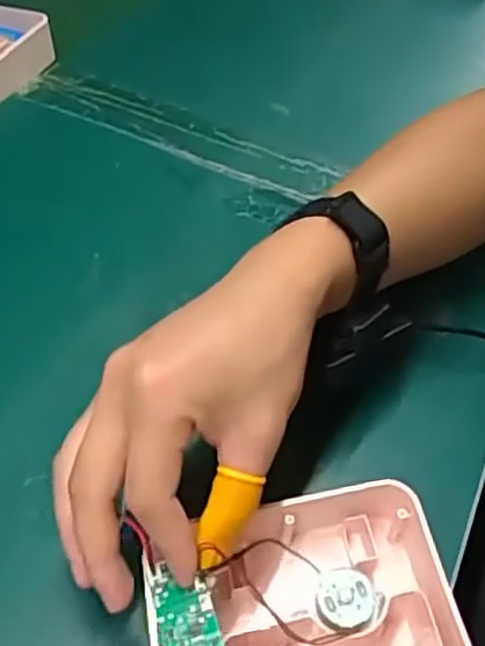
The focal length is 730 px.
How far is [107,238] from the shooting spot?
19.76 inches

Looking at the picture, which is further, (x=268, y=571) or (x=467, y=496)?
(x=467, y=496)

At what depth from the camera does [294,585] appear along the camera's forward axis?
343 millimetres

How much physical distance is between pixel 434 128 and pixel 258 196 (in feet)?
0.515

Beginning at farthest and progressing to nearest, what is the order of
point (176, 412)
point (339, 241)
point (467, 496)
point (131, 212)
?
point (131, 212) > point (467, 496) > point (339, 241) > point (176, 412)

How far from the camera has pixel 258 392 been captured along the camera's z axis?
304mm

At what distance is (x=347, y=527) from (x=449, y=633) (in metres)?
0.070

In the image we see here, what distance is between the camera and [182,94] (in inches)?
39.17

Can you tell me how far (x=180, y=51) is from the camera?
0.948 m

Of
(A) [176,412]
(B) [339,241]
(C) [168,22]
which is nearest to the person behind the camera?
(A) [176,412]

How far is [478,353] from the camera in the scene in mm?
444

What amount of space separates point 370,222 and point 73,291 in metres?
0.211

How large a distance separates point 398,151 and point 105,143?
0.819ft

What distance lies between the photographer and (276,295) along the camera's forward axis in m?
0.333

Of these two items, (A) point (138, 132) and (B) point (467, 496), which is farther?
(A) point (138, 132)

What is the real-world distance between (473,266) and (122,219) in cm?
24.6

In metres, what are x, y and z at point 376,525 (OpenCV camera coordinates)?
(0.067, 0.101, 0.371)

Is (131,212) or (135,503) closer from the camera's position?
(135,503)

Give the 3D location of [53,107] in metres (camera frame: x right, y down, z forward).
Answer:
(-0.152, -0.175, 0.587)

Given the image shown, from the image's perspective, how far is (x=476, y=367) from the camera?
44.3cm

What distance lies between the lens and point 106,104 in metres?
0.589

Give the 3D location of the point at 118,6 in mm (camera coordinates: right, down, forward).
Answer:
(-153, -391, 879)

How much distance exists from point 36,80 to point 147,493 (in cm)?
43.7
